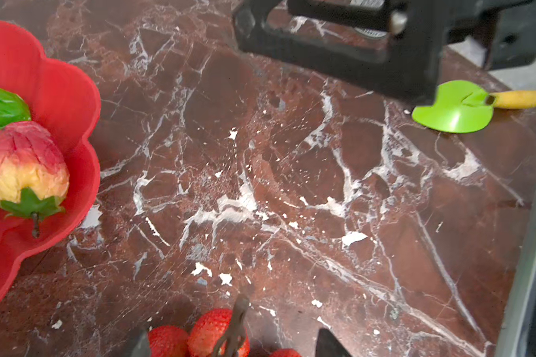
(1) quick one: does the red-yellow strawberry located at (169, 354) move right or left to get to the red flower-shaped fruit bowl located at (56, 89)?
Solution: Left.
(2) Toward the red flower-shaped fruit bowl located at (56, 89) in the image: is the red-yellow strawberry located at (169, 354) moved up or down?
Solution: Up.
